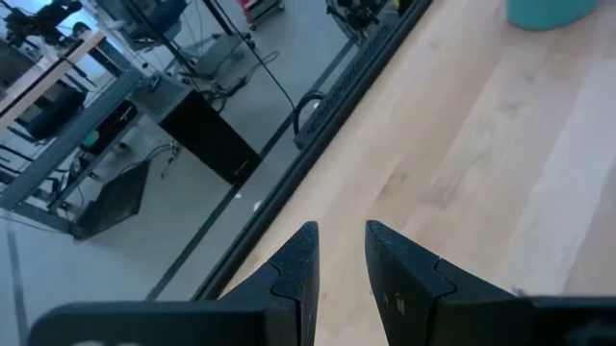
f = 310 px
Question: Depth comparison between the spot at (164,210) and the spot at (587,45): which is farther? Reply in plain English.
Answer: It's the spot at (164,210).

Question: Between the spot at (276,117) and the spot at (587,45), what's the distance? Reply in plain English.
Answer: About 6.5 feet.

Question: What's the z-distance of the spot at (108,270) from the camera? Reply in plain English.
Answer: Roughly 6.8 feet from the viewpoint.

Question: I'd like the distance from the camera to the spot at (30,223). Reply in plain English.
Answer: It's roughly 9.8 feet from the lens.

